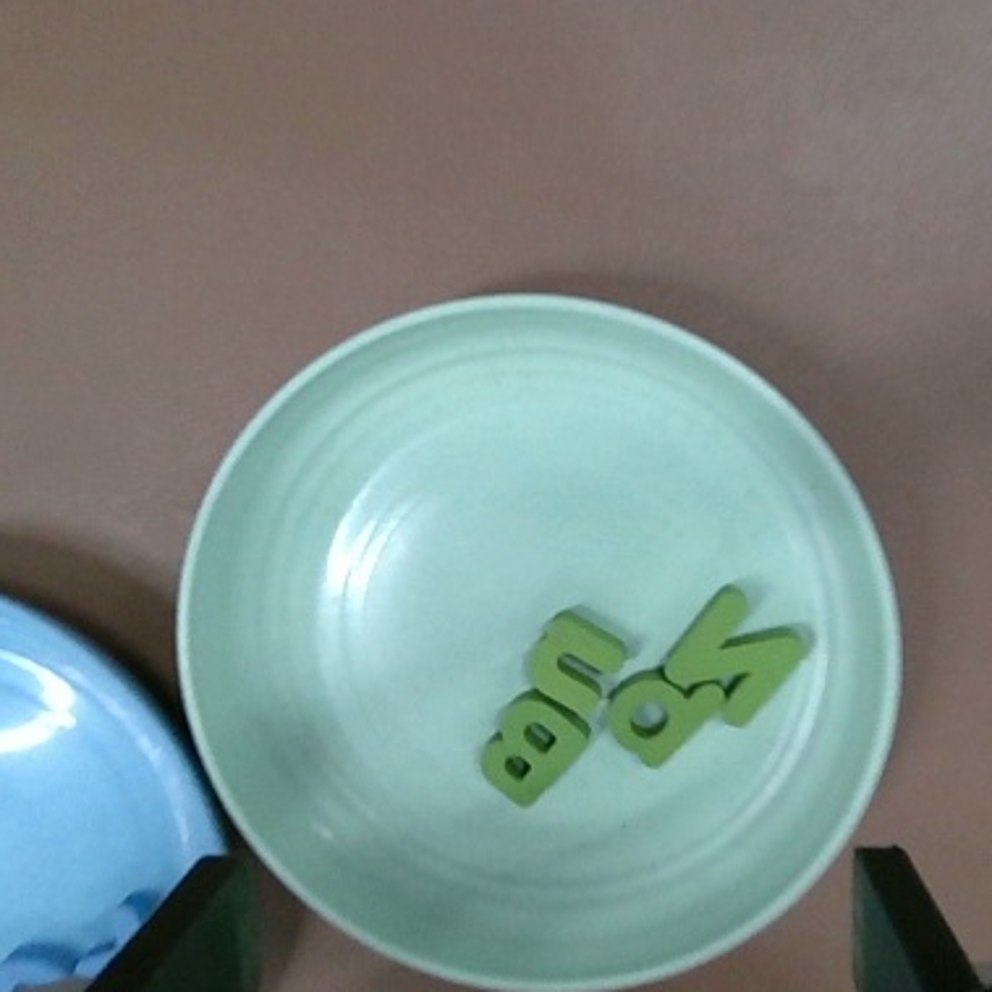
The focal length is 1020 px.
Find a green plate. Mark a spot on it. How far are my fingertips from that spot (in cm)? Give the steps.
Where the fingertips would meet: at (558, 865), depth ~ 16.4 cm
Green plate: at (388, 545), depth ~ 29.8 cm
Ahead = object depth - fingertip depth = 29.8 - 16.4 = 13.4 cm
Right of the fingertips ~ -5.9 cm
Down from the fingertips ~ -4.5 cm
Straight-line distance = sqrt(ahead**2 + right**2 + down**2) = sqrt(13.4**2 + (-5.9)**2 + (-4.5)**2) = 15.3 cm
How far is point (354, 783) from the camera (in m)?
0.31
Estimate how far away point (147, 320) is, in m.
0.30
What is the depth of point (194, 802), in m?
0.29
